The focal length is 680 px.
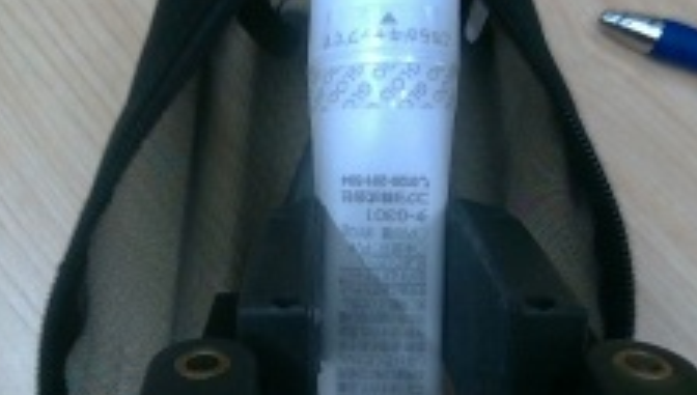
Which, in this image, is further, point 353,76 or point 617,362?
point 353,76

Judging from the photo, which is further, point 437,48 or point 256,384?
point 437,48

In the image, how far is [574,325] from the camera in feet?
0.246

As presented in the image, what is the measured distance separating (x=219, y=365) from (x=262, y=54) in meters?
0.140

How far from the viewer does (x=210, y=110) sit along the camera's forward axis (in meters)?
0.193

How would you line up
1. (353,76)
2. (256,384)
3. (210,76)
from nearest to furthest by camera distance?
(256,384) < (353,76) < (210,76)

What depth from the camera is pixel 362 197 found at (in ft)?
0.330

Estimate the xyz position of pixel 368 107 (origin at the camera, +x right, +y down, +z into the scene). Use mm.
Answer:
(3, -13, 101)

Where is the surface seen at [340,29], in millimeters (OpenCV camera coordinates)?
(-1, -26, 108)

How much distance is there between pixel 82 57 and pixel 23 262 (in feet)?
0.205

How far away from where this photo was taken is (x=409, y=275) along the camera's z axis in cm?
10.6

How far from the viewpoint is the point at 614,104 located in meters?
0.198

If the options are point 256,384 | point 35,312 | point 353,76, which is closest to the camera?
point 256,384

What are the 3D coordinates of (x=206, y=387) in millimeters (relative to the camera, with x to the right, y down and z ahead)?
(-14, 19, 67)

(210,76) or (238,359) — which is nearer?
(238,359)

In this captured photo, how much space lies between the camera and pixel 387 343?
0.106 meters

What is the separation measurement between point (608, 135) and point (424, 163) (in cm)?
11.3

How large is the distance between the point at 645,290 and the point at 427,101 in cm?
11.1

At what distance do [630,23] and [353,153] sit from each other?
0.133 metres

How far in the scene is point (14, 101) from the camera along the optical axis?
0.191 m

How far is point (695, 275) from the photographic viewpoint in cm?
18.4

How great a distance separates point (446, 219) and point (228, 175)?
3.80 inches

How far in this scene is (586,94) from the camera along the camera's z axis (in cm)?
19.9
